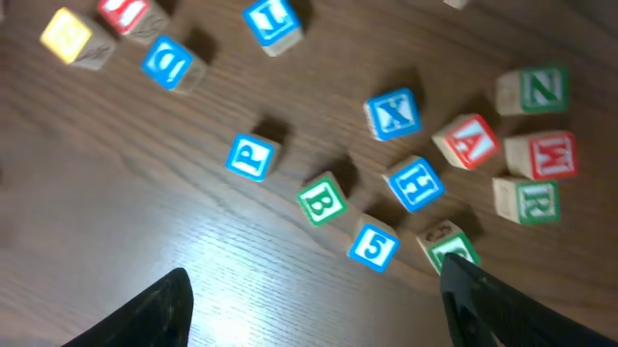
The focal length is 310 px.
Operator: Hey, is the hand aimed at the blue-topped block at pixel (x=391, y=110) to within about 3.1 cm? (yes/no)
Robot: no
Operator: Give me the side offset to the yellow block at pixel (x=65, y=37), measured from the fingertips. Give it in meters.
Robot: 0.182 left
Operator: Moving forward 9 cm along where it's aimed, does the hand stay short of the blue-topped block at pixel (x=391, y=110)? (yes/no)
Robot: yes
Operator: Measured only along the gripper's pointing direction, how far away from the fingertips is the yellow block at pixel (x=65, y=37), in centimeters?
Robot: 18.1
